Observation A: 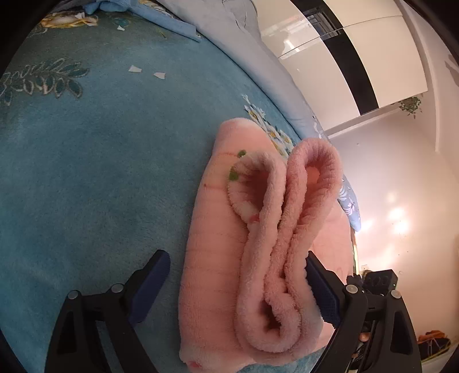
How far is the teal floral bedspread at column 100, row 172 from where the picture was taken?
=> approx. 9.2 cm
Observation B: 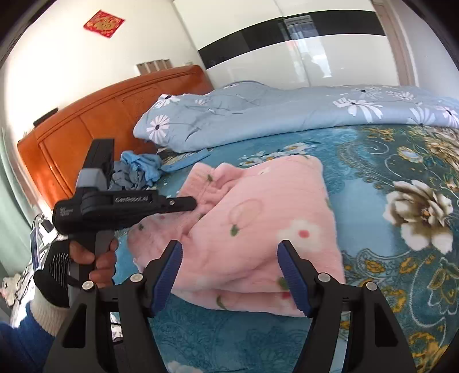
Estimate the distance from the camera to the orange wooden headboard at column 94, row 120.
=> approx. 71.3 cm
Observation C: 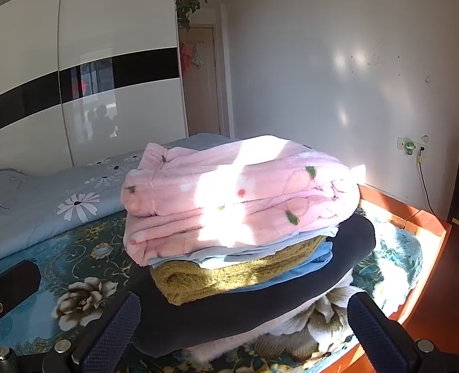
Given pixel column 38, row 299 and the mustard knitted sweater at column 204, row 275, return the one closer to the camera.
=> the mustard knitted sweater at column 204, row 275
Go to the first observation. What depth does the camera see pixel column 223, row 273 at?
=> approx. 10.0 cm
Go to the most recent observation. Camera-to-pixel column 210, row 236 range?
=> approx. 25.5 cm
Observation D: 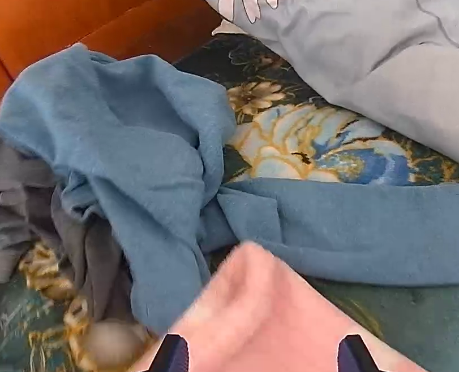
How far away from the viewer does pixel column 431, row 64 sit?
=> approx. 27.5 cm
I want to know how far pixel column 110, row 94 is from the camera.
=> approx. 30.5 cm
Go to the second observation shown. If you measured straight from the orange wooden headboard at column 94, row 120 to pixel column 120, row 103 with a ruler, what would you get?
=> approx. 21.9 cm
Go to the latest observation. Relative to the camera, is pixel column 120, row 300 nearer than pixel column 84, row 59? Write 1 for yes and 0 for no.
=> 1
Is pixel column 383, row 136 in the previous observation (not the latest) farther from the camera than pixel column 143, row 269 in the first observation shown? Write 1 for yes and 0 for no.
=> 1
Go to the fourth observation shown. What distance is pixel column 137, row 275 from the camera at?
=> approx. 18.7 cm
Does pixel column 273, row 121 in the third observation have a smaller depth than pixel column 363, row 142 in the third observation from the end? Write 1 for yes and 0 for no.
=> 0
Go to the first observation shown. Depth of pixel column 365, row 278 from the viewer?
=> approx. 27.7 cm
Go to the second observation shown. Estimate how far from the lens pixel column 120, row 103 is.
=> approx. 84.3 cm
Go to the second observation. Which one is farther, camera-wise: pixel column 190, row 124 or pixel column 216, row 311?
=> pixel column 190, row 124
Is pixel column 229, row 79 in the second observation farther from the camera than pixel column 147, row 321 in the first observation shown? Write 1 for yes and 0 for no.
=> 1
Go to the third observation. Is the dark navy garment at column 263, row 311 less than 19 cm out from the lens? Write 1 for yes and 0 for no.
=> 0
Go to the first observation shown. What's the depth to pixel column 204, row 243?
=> approx. 11.0 cm
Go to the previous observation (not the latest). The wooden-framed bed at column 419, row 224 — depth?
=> approx. 50.8 cm
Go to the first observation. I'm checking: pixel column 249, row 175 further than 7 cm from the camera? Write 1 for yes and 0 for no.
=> 1
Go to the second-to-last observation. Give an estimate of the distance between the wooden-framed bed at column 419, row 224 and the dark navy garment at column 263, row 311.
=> approx. 51.8 cm
